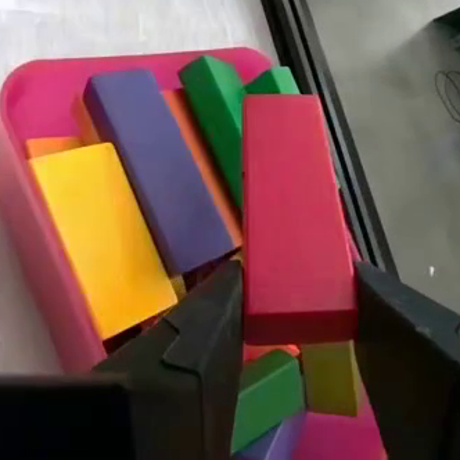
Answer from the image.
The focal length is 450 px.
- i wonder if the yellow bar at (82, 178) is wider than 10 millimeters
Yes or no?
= Yes
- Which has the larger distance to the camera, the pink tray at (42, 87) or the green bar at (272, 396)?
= green bar
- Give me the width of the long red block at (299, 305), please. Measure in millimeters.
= 24
